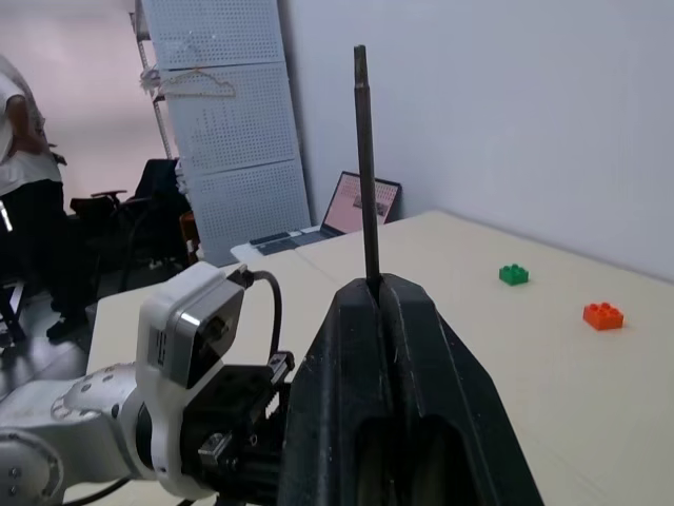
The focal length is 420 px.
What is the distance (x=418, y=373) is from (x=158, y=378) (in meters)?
0.149

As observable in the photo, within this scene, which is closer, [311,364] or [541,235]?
[311,364]

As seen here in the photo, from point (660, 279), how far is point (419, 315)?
696 millimetres

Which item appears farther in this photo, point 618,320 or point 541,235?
point 541,235

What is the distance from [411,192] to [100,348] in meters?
0.800

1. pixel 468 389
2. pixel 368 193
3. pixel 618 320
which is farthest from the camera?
pixel 618 320

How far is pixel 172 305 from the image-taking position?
0.168 meters

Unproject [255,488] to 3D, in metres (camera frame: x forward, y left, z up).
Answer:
(0.179, 0.033, -0.103)

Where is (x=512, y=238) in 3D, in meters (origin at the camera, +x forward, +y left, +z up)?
(0.779, -0.342, 0.028)

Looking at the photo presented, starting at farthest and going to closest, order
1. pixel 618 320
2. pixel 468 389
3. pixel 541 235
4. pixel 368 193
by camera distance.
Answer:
pixel 541 235
pixel 618 320
pixel 368 193
pixel 468 389

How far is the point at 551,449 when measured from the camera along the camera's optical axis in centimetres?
34.7

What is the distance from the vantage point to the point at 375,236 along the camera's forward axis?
0.326 feet

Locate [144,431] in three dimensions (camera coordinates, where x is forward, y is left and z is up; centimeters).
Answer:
(20.2, 9.2, -8.8)

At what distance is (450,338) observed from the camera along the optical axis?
70 millimetres

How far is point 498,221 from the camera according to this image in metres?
0.847

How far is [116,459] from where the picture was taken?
0.213 metres

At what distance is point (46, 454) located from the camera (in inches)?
8.37

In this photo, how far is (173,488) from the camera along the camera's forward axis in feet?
0.610

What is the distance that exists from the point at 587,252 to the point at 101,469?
28.78 inches

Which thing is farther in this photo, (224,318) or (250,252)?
(250,252)

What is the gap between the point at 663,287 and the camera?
0.559m

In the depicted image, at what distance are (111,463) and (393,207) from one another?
3.342ft

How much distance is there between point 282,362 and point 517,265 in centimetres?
50.6
